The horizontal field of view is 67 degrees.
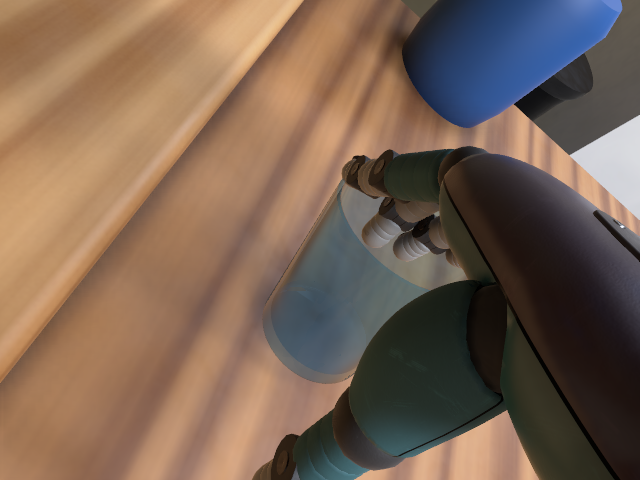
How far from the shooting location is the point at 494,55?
0.424 metres

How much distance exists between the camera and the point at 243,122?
33.0 cm

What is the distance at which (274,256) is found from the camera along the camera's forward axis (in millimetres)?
298

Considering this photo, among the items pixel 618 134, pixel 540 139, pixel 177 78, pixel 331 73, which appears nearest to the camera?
pixel 177 78

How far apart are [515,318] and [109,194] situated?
198 mm

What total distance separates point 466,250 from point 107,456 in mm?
180

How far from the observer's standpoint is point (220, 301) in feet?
0.868

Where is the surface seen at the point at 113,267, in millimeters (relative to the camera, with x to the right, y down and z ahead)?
(-103, 14, 239)

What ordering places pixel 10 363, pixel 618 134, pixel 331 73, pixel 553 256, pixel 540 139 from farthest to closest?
pixel 618 134, pixel 540 139, pixel 331 73, pixel 10 363, pixel 553 256

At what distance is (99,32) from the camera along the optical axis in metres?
0.263

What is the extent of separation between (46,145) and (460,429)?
21.2cm

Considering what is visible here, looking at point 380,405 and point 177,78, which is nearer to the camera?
point 380,405

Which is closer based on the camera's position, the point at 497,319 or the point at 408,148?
the point at 497,319

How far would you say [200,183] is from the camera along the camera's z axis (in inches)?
11.39

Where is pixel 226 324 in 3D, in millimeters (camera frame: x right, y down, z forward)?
(-51, 46, 261)

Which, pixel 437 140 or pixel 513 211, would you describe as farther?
pixel 437 140

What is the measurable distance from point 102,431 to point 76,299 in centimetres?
6.1

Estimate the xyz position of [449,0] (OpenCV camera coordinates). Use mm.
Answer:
(120, -221, 443)

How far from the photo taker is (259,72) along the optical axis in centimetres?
36.1

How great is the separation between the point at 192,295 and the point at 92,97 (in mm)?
113

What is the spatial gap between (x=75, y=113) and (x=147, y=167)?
0.041 m

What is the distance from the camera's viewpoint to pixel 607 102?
155.8cm

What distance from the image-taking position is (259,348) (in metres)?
0.266
